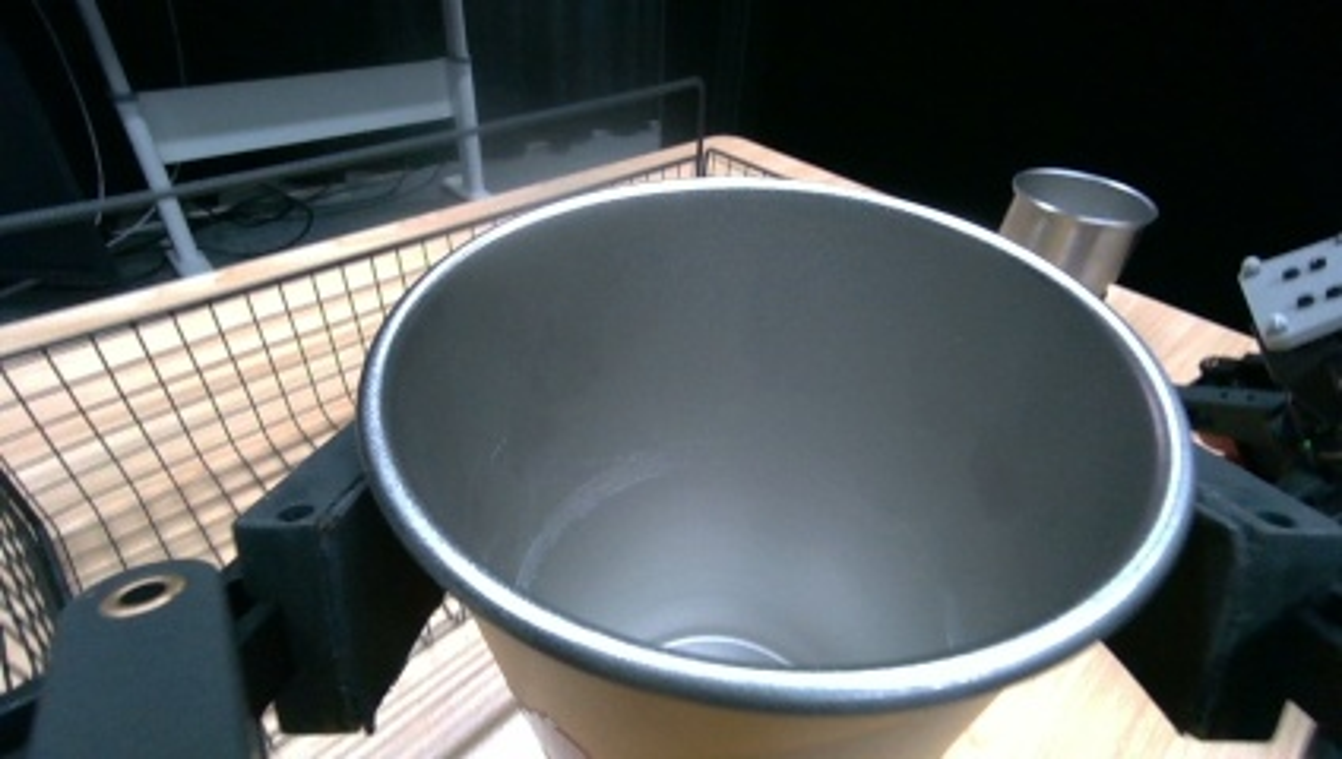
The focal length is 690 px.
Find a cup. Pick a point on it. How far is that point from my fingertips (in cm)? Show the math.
Where the fingertips would meet: pixel (729, 425), depth ≈ 11.4 cm
Cup: pixel (1065, 219), depth ≈ 36.9 cm
Forward = object depth - fingertip depth = 36.9 - 11.4 = 25.5 cm
Right of the fingertips ≈ 20.3 cm
Down from the fingertips ≈ -9.4 cm
Distance = sqrt(forward^2 + right^2 + down^2) = sqrt(25.5^2 + 20.3^2 + (-9.4)^2) = 33.9 cm
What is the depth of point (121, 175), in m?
1.694
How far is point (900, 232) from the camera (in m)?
0.097
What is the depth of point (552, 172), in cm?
220.9
